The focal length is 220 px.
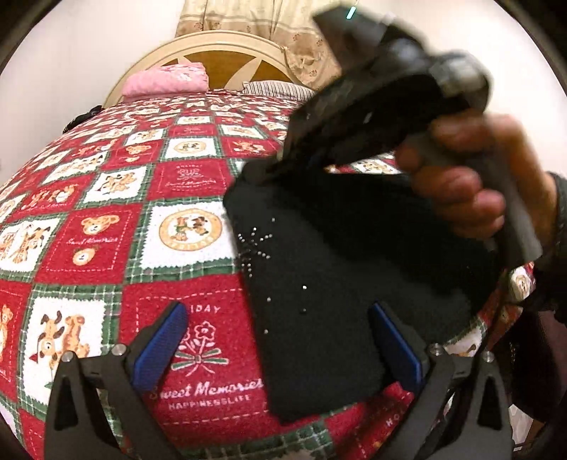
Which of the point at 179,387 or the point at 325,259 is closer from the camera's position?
the point at 179,387

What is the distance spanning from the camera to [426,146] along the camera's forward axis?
93 mm

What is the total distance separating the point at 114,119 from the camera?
1.667 ft

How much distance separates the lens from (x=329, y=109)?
8.7 centimetres

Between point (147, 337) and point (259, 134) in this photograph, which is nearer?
point (147, 337)

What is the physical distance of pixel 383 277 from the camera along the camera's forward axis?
12.6 cm

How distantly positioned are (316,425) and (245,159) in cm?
29.4

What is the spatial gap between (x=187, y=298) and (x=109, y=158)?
301 mm

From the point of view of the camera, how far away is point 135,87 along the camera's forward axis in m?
0.86

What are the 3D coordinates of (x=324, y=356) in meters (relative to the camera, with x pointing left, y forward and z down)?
(-0.022, 0.088, 0.053)

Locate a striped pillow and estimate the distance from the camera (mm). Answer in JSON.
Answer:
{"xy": [276, 88], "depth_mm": 1269}

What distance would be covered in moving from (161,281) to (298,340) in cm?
8.8

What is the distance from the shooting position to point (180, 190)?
198mm

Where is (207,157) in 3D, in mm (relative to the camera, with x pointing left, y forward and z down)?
(94, 268, -115)

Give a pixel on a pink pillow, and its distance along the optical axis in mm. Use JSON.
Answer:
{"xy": [166, 80], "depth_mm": 921}

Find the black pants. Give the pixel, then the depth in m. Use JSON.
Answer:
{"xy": [340, 283], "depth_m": 0.116}

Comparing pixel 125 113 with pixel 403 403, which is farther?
pixel 125 113

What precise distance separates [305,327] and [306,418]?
4.6 centimetres

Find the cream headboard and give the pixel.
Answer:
(212, 42)

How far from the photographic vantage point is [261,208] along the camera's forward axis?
0.15 m

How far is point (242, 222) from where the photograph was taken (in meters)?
0.14
